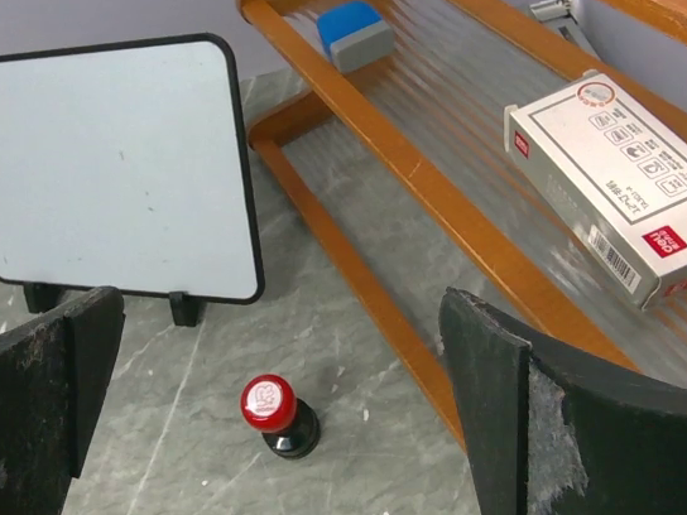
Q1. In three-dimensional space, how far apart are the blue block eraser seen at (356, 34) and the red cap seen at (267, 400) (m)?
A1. 0.252 m.

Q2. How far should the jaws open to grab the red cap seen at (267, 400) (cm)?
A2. 3.6 cm.

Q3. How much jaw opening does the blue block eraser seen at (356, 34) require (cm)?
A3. 4.5 cm.

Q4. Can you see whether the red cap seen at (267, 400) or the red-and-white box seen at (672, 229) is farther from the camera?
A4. The red cap.

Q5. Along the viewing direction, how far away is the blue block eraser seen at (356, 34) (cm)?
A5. 37.6 cm.

